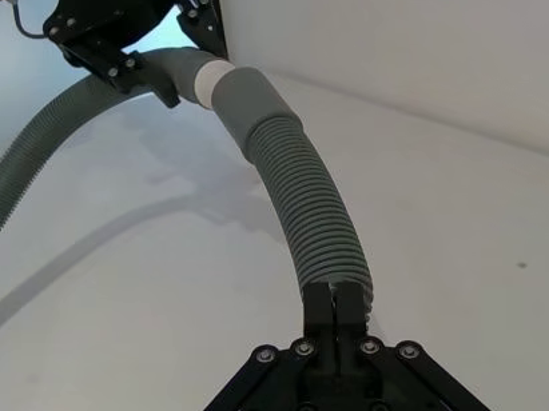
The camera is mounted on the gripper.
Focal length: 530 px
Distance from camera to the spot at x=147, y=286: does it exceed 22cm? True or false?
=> True
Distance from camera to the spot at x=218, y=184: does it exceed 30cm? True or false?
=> True
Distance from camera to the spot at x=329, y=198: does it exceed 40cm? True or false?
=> False
